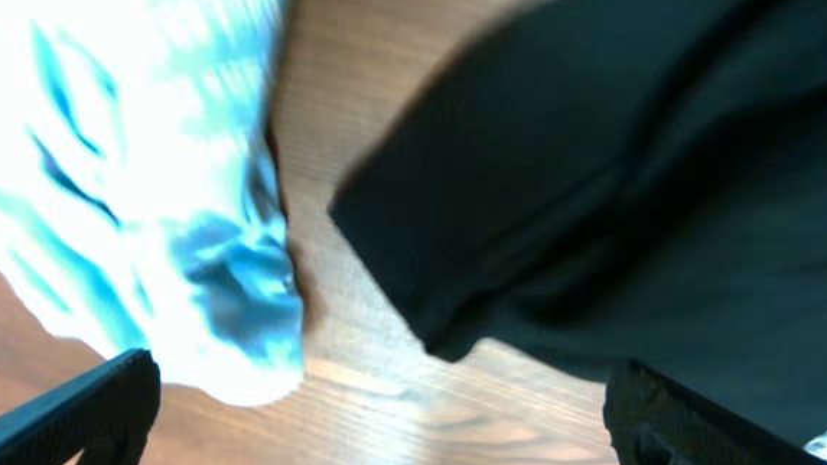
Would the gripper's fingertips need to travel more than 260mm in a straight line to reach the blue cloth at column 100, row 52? No.
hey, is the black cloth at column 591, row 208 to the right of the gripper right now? Yes.
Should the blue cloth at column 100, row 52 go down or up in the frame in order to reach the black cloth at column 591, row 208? Down.
